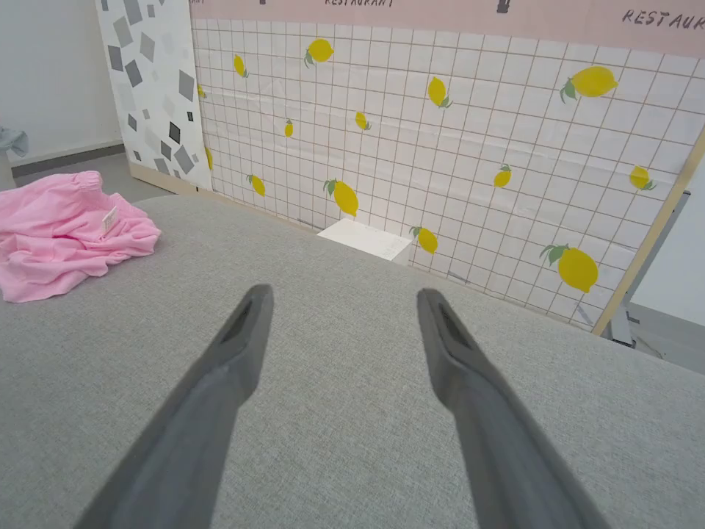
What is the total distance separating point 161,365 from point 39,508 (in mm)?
110

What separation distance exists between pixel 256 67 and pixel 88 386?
38.93 inches

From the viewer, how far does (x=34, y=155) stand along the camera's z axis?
1.557m

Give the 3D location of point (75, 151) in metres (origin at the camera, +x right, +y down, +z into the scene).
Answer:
(-1.360, -0.556, 1.684)

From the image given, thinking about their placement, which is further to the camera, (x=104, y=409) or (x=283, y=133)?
(x=283, y=133)

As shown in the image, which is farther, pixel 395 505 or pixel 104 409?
pixel 104 409

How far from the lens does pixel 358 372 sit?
28.8 centimetres

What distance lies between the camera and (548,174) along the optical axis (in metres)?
0.758

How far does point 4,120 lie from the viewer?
4.626 ft

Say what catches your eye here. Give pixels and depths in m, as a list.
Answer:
- garment (56, 239): 0.346 m

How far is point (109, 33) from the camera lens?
123.8cm

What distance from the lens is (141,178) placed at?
1551mm

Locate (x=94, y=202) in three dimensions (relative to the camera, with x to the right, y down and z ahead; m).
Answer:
(-0.282, -0.068, 0.379)

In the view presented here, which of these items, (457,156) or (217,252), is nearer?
(217,252)

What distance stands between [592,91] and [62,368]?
2.846ft

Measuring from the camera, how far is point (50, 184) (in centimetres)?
34.9

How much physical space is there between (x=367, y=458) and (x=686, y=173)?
764 millimetres

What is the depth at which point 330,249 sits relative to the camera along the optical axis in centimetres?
47.2
